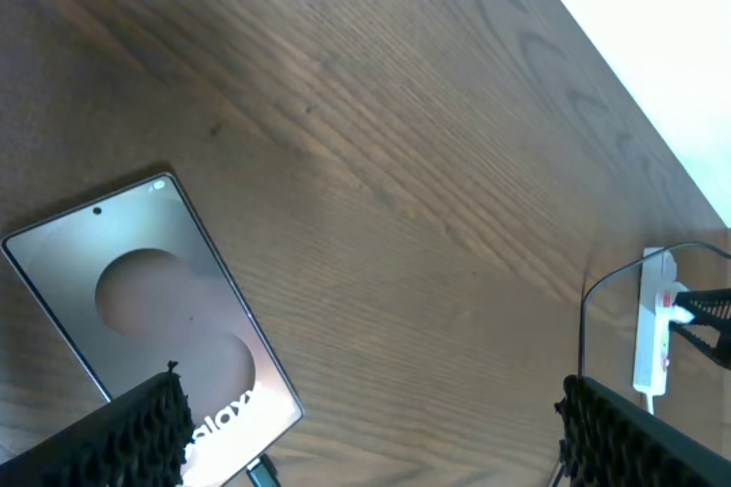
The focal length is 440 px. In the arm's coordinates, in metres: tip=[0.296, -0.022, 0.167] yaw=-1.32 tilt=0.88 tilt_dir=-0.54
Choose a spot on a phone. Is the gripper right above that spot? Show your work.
Phone: pixel (119, 265)
Spot straight below the gripper: (168, 338)
Error right in the image ≈ -0.024 m
Error up in the image ≈ 0.036 m
Image right, in the arm's axes = (cos(yaw), sin(yaw)) = (cos(-1.32), sin(-1.32)) = (0.248, -0.969)
Image up, in the arm's axes = (-sin(yaw), cos(yaw)) = (0.969, 0.248)
Move = error right × image right + error up × image up = -0.024 × (0.248, -0.969) + 0.036 × (0.969, 0.248) = (0.029, 0.032) m
Target = tip + move = (0.296, -0.022) + (0.029, 0.032) = (0.325, 0.010) m
Length of the move = √(0.029² + 0.032²) = 0.043 m
Lined up (within 0.02 m)? 0.043 ≥ 0.02, so no
